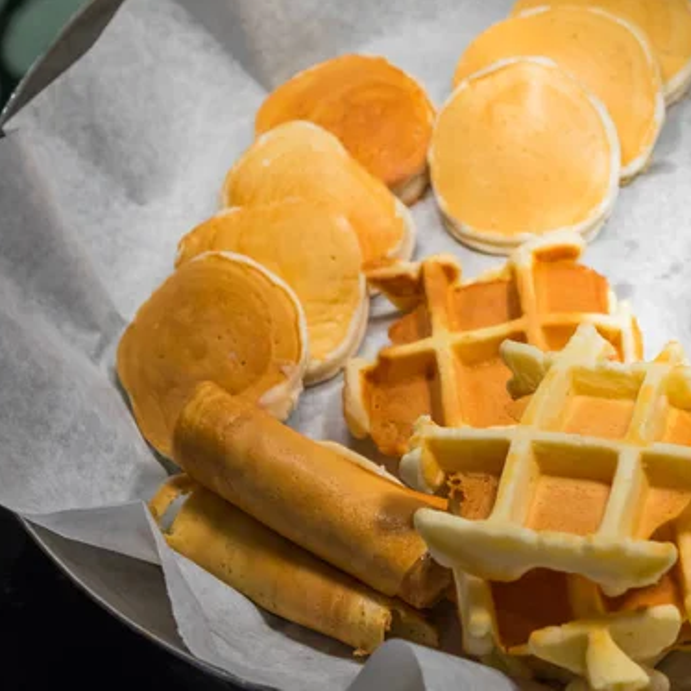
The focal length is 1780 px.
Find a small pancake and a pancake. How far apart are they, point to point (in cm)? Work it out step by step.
Small pancake: at (590, 63), depth ≈ 62.6 cm
Pancake: at (213, 342), depth ≈ 57.4 cm
Difference in the image plane ≈ 16.0 cm
Depth difference = 62.6 - 57.4 = 5.2 cm
Distance = √(difference in the image plane² + depth difference²) = √(16.0² + 5.2²) = 16.8 cm
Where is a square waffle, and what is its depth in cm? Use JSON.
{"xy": [586, 473], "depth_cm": 47.5}
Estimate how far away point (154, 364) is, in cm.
57.9
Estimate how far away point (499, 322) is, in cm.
55.8
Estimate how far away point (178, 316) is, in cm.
58.1
